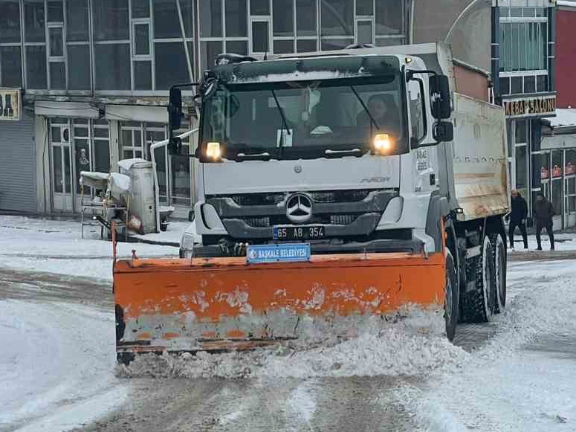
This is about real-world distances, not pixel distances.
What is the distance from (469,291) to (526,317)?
1.17 meters

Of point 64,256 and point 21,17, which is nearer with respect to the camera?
point 64,256

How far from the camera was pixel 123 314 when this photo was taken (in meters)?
13.1

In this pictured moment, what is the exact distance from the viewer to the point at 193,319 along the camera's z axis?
13.0 meters

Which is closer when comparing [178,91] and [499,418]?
[499,418]

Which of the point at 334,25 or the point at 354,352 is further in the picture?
the point at 334,25

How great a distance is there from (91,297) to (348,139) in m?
9.73

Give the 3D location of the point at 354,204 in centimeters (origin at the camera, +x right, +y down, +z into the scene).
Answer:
(66, -12, 1352)

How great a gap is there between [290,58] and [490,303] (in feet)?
17.0

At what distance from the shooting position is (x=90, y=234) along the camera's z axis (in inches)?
1443

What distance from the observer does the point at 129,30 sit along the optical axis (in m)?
38.8

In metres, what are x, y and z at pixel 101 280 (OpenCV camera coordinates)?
(-3.45, 1.20, 25.02)

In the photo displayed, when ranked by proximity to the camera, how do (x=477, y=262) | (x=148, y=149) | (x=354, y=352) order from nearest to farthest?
(x=354, y=352) → (x=477, y=262) → (x=148, y=149)

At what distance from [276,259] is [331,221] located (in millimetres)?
887

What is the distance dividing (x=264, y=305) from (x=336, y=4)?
2836 cm

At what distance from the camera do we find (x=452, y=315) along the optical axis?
14.7m

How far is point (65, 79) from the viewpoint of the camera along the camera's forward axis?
134 feet

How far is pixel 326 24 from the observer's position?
40.2 meters

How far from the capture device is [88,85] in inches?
1582

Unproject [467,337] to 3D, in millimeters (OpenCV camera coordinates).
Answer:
(2095, 1417, 15954)

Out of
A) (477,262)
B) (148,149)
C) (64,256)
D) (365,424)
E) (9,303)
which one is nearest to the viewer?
(365,424)

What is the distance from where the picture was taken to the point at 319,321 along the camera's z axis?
13.0 m

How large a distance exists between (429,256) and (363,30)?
29.0 metres
